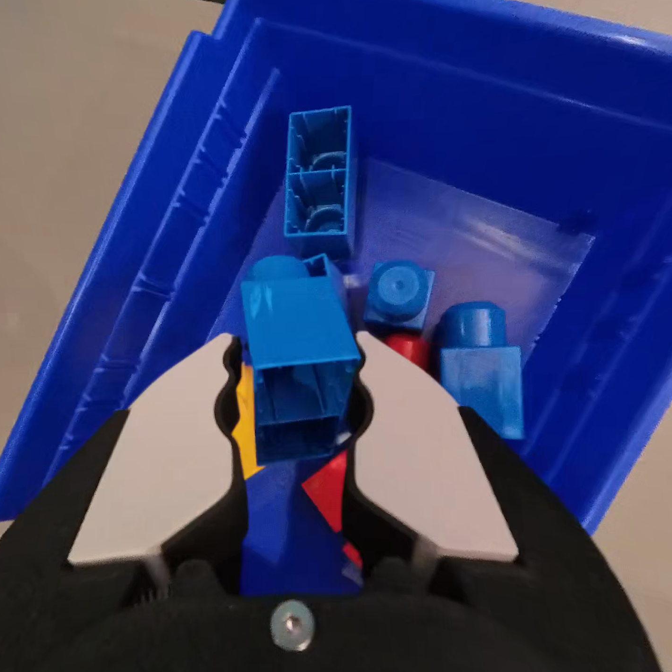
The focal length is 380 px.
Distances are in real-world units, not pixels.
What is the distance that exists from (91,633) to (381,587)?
40mm

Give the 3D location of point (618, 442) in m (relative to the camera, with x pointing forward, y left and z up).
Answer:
(0.125, -0.086, -0.034)

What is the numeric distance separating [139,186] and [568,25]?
168 millimetres

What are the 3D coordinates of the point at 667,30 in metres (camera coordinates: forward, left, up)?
(0.233, -0.173, 0.160)

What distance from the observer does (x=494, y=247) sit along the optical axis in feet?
0.759

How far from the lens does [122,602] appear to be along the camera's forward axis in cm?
5.0

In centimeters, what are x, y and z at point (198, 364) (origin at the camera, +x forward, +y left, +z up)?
(10.7, 4.1, -0.9)

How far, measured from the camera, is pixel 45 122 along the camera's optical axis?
0.304 meters

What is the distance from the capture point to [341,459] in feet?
0.662

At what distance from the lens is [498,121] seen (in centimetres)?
18.3

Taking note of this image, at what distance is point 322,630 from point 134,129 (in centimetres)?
34.6

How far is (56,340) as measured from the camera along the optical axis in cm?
16.0

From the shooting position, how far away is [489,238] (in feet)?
0.762

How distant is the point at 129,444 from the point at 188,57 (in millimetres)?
168

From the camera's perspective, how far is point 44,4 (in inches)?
12.43

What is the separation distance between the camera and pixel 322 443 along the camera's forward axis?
0.143 metres

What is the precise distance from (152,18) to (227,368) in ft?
1.086
